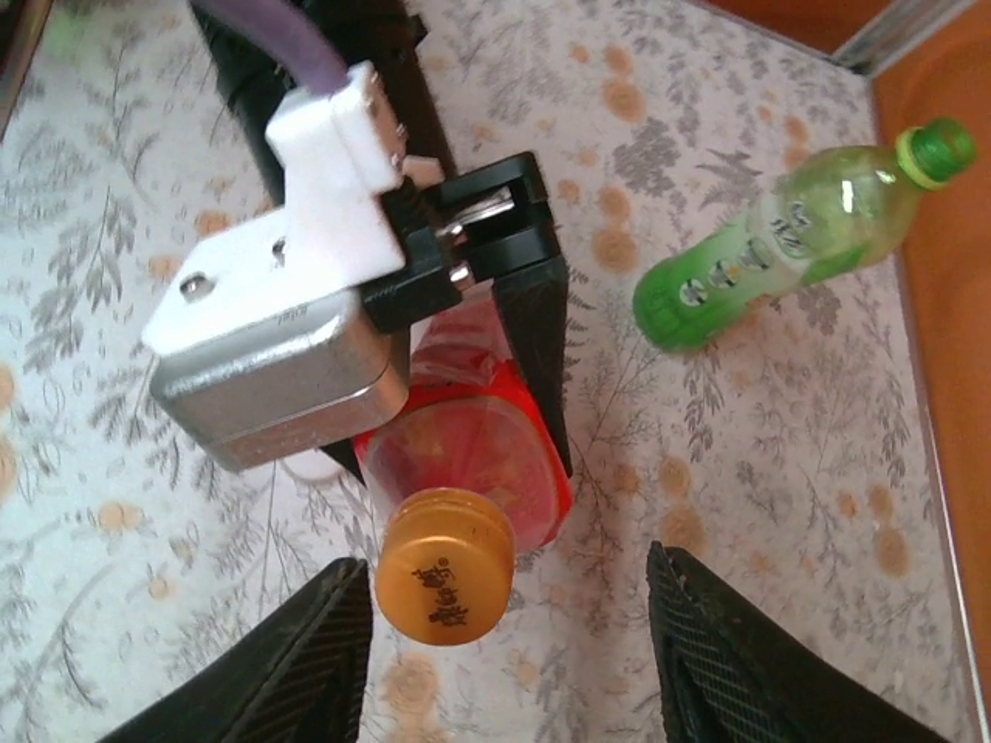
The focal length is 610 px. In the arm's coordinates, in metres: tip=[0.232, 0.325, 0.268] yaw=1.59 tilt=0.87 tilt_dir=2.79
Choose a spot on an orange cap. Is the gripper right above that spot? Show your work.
Orange cap: at (449, 556)
Spot straight below the gripper: (447, 579)
Gap right in the image ≈ 0.000 m
Gap up in the image ≈ 0.005 m
Image right, in the arm's axes = (cos(yaw), sin(yaw)) = (cos(1.59), sin(1.59)) = (-0.019, 1.000)
Image up, in the arm's axes = (-sin(yaw), cos(yaw)) = (-1.000, -0.019)
Move = gap right × image right + gap up × image up = 0.000 × (-0.019, 1.000) + 0.005 × (-1.000, -0.019) = (-0.005, 0.000) m
Target = tip + move = (0.232, 0.325) + (-0.005, 0.000) = (0.227, 0.325) m
Distance to move = √((-0.005)² + 0.000²) = 0.005 m
Lined up (within 0.02 m)? 0.005 < 0.02, so yes
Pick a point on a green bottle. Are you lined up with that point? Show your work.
Green bottle: at (833, 215)
Spot straight below the gripper: (447, 579)
Gap right in the image ≈ 0.213 m
Gap up in the image ≈ 0.168 m
Image right, in the arm's axes = (cos(yaw), sin(yaw)) = (cos(1.59), sin(1.59)) = (-0.019, 1.000)
Image up, in the arm's axes = (-sin(yaw), cos(yaw)) = (-1.000, -0.019)
Move = gap right × image right + gap up × image up = 0.213 × (-0.019, 1.000) + 0.168 × (-1.000, -0.019) = (-0.172, 0.210) m
Target = tip + move = (0.232, 0.325) + (-0.172, 0.210) = (0.060, 0.535) m
Distance to move = √((-0.172)² + 0.210²) = 0.271 m
Lined up (within 0.02 m)? 0.271 ≥ 0.02, so no
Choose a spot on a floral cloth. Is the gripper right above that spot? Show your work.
Floral cloth: at (765, 452)
Spot straight below the gripper: (447, 579)
Gap right in the image ≈ 0.323 m
Gap up in the image ≈ 0.088 m
Image right, in the arm's axes = (cos(yaw), sin(yaw)) = (cos(1.59), sin(1.59)) = (-0.019, 1.000)
Image up, in the arm's axes = (-sin(yaw), cos(yaw)) = (-1.000, -0.019)
Move = gap right × image right + gap up × image up = 0.323 × (-0.019, 1.000) + 0.088 × (-1.000, -0.019) = (-0.094, 0.321) m
Target = tip + move = (0.232, 0.325) + (-0.094, 0.321) = (0.138, 0.646) m
Distance to move = √((-0.094)² + 0.321²) = 0.334 m
Lined up (within 0.02 m)? 0.334 ≥ 0.02, so no
